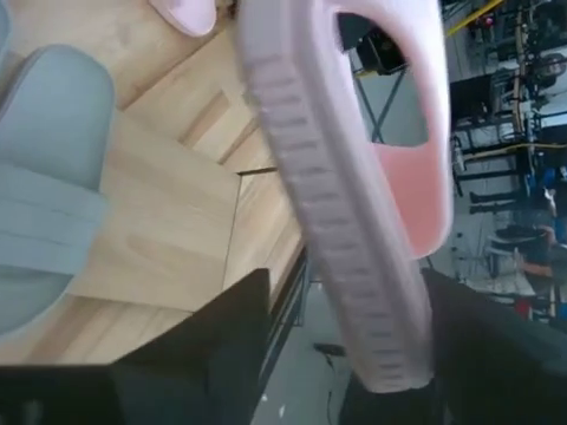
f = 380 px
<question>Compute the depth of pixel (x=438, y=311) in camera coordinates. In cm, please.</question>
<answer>approximately 8.9 centimetres</answer>
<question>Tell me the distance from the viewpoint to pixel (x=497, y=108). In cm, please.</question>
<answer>approximately 517.4 centimetres</answer>
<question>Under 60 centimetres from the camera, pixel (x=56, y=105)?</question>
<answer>yep</answer>
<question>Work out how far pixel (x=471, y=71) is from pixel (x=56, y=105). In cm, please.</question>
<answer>approximately 640.8 centimetres</answer>
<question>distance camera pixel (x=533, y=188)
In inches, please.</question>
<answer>approximately 186.5 inches</answer>
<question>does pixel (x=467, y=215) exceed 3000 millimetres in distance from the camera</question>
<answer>yep</answer>
